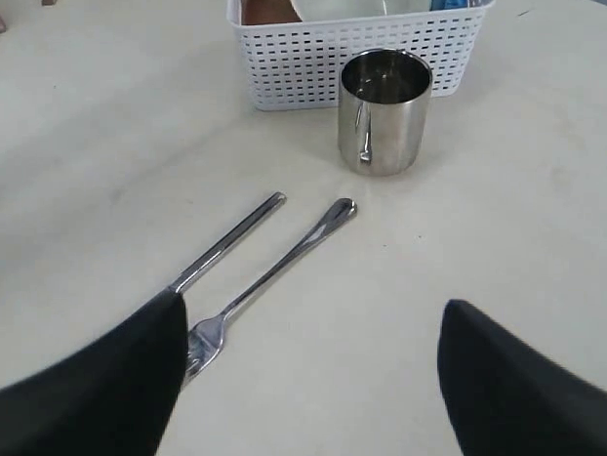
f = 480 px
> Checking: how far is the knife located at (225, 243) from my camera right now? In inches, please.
14.3 in
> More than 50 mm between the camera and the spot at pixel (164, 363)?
yes
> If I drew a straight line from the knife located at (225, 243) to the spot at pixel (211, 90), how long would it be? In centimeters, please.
18.9 cm
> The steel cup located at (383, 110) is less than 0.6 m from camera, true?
yes
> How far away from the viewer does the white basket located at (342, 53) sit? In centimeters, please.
39.0 cm
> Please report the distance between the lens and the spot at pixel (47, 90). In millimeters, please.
489 mm
